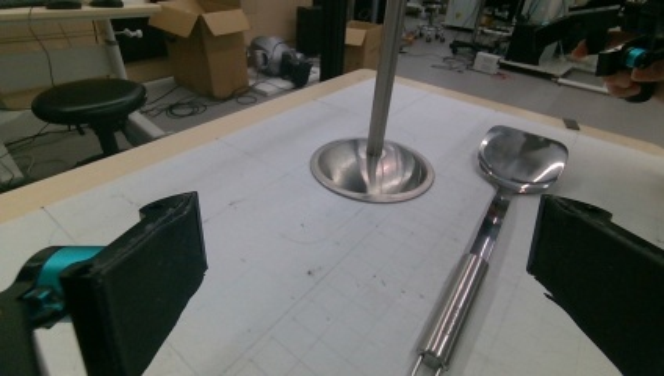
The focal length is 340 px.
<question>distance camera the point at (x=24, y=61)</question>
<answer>159 cm</answer>
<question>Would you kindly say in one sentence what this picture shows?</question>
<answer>It shows a robot gripper's view of a white table with metal kitchen utensils on it, in a cluttered room that looks like a lab or workshop.</answer>
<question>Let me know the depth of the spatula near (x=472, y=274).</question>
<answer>27 cm</answer>
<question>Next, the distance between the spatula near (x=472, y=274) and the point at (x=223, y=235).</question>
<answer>21 cm</answer>
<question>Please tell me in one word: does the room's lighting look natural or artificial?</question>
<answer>Artificial</answer>
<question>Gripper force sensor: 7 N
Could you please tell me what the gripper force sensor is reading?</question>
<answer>It reads 7 N.</answer>
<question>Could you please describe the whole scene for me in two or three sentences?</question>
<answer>A white tabletop with a light wooden edge holds a shiny metal turner with a long handle and a round metal bowl-like piece with a metal rod standing up from it. Two black gripper fingers reach in from the left and right sides. Behind the table are a black stool, open cardboard boxes, cables and other equipment on the floor.</answer>
